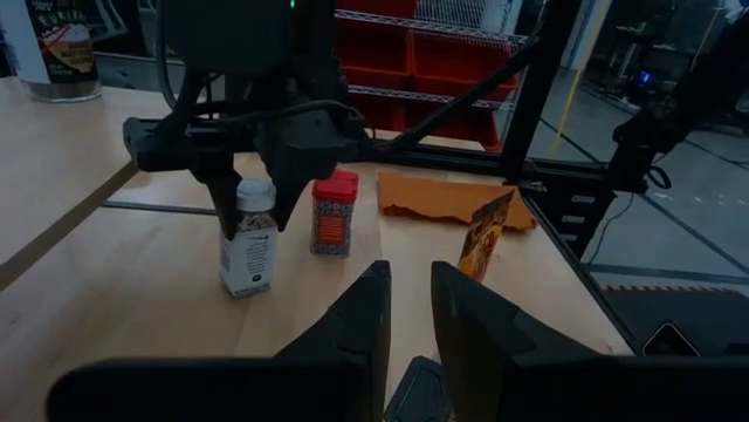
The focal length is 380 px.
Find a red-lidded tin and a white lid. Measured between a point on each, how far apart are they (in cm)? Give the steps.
Red-lidded tin: at (334, 191), depth ≈ 39.4 cm
White lid: at (255, 189), depth ≈ 31.6 cm
Gap across the image ≈ 5.7 cm
Depth gap = 39.4 - 31.6 = 7.8 cm
Straight-line distance = sqrt(gap across the image^2 + depth gap^2) = sqrt(5.7^2 + 7.8^2) = 9.7 cm
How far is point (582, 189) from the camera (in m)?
0.705
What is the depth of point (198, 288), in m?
0.359
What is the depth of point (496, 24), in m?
2.372
